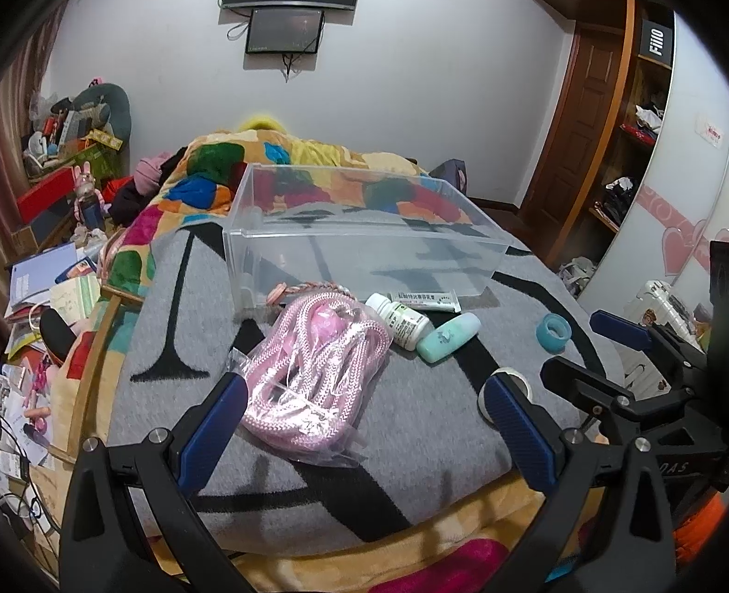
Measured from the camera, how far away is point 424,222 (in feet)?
1.287

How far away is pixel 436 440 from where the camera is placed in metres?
0.166

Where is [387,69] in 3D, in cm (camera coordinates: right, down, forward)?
(13.6, -136.4, 131.8)

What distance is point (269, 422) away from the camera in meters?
0.133

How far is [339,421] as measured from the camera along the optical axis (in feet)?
0.461

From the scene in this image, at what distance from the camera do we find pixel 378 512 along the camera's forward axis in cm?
12.7

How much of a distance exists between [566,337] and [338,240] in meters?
0.248

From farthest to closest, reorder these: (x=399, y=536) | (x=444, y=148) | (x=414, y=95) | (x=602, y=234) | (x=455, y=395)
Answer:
(x=444, y=148) > (x=414, y=95) > (x=602, y=234) > (x=455, y=395) > (x=399, y=536)

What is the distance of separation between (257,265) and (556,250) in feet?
5.219

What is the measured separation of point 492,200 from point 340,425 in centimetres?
256.6

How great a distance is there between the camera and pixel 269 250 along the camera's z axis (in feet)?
0.628

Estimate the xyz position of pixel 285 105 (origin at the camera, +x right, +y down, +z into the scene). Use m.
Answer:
(-0.460, -1.111, 1.346)

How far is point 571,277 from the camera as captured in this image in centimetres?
128.2

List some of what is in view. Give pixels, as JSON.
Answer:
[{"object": "bagged pink rope", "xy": [311, 366]}]

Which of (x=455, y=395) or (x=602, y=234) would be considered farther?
(x=602, y=234)

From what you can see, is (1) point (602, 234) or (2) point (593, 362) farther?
(1) point (602, 234)

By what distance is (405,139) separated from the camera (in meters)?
1.696

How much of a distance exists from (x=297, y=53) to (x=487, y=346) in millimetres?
1676
